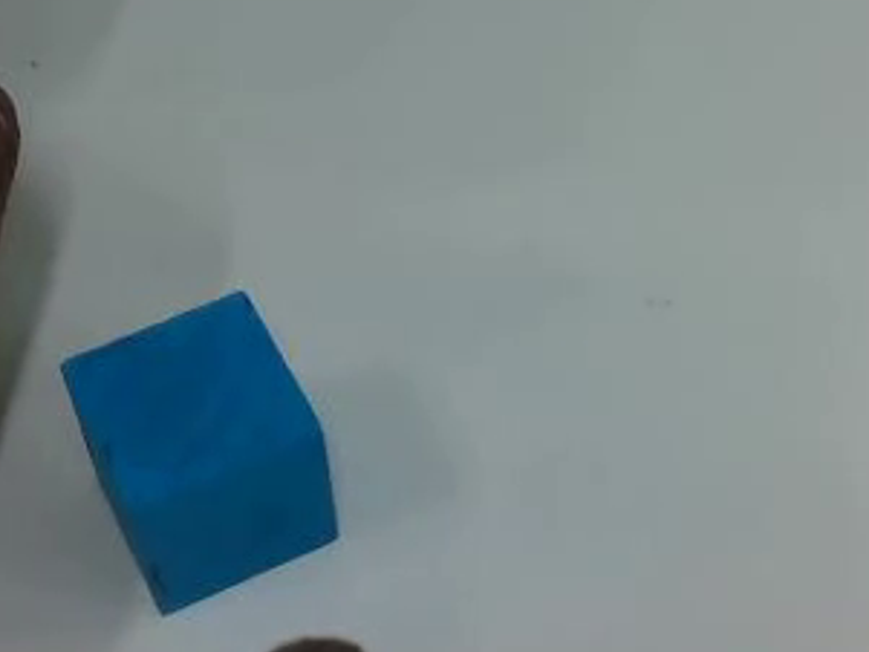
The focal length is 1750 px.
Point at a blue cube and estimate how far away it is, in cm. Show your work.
Pixel: (203, 434)
Edge pixels: (156, 328), (260, 569)
Span in the image = √((260 - 156)² + (569 - 328)²) = 262 px
Actual span ≈ 6.5 cm
Depth = focal length · actual span / span in the image = 1750 · 6.5 / 262 = 43.4 cm
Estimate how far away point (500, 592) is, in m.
0.438
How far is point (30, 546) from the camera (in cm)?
45.0
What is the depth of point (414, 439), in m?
0.468
